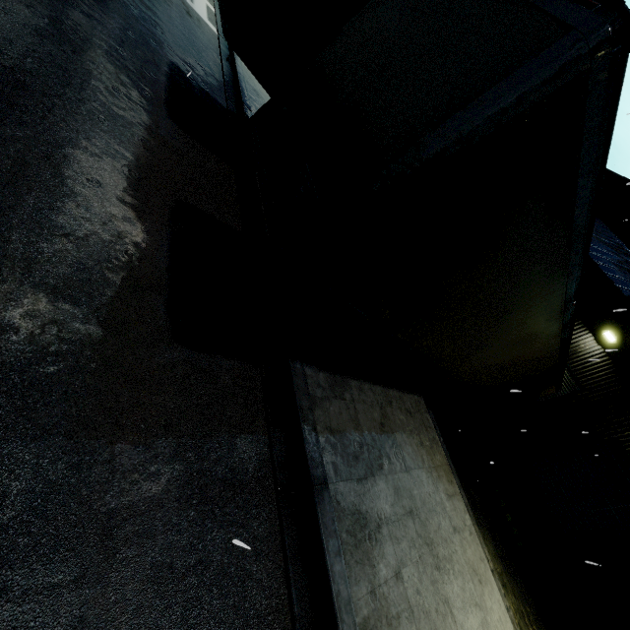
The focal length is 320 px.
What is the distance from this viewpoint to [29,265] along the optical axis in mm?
3021

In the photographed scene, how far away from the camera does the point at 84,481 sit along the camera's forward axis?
256 cm

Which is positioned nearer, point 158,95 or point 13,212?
point 13,212

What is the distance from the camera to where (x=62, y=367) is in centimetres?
282

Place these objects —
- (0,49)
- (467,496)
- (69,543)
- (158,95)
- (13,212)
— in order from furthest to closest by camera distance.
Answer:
(467,496) > (158,95) > (0,49) > (13,212) > (69,543)

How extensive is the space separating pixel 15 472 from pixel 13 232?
7.29 feet

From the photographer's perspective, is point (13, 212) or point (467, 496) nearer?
point (13, 212)

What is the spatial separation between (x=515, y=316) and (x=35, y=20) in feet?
29.1

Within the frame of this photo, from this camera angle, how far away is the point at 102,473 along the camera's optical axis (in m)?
2.68

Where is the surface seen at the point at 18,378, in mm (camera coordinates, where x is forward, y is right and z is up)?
(2555, -2407, -515)

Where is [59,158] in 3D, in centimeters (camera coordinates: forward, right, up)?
(386, -313, 191)

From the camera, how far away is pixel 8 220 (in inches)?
121

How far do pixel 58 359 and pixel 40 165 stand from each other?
2.41m

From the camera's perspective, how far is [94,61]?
17.4 ft

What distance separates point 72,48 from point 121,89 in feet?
2.46

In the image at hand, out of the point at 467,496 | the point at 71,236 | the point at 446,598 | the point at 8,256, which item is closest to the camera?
the point at 8,256

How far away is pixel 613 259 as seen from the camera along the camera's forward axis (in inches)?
421

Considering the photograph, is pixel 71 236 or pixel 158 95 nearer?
pixel 71 236

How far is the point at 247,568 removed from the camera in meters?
3.21

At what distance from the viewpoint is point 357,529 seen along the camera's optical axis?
4.30 metres

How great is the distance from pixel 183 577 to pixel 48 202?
4.04 metres

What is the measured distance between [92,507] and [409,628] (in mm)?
4286

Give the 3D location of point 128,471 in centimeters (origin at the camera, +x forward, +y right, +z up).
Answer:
(283, -167, -140)
